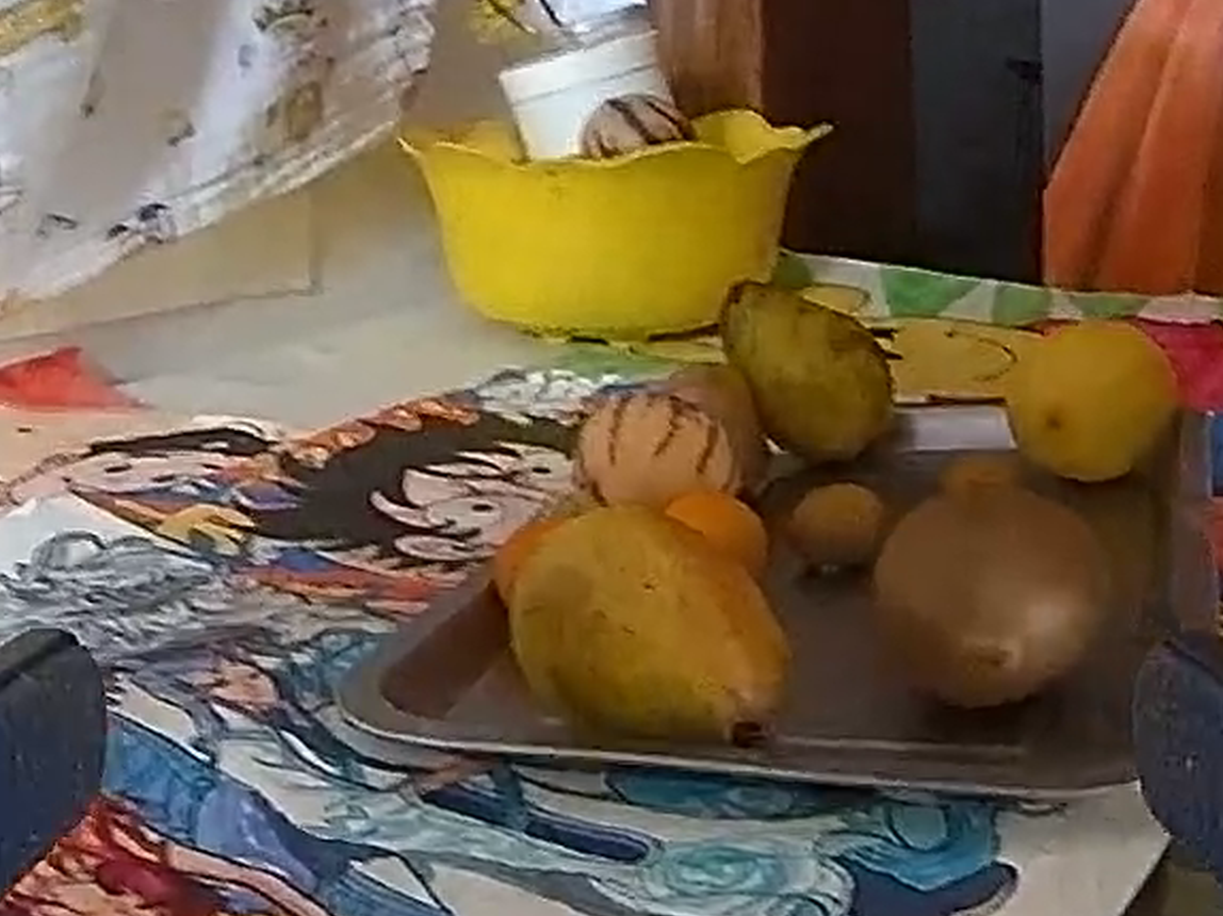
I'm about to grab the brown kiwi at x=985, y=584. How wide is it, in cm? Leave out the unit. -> 5.4
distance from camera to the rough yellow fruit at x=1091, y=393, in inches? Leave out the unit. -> 19.6
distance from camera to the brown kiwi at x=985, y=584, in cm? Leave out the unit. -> 34.8
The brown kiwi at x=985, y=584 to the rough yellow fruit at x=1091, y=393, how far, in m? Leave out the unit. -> 0.168
